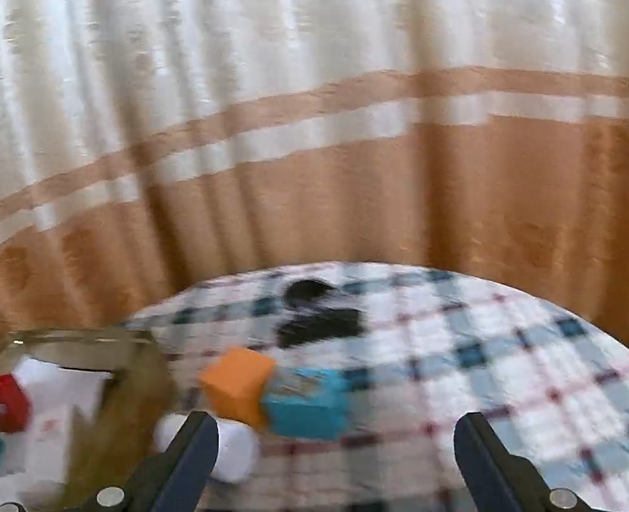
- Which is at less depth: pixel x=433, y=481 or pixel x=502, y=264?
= pixel x=433, y=481
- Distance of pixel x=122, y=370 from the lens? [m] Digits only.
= 0.285
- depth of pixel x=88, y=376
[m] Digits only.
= 0.298
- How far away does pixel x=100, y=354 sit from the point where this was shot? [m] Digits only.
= 0.297
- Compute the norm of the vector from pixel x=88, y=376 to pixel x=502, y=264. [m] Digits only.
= 0.541
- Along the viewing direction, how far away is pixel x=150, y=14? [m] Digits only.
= 0.356
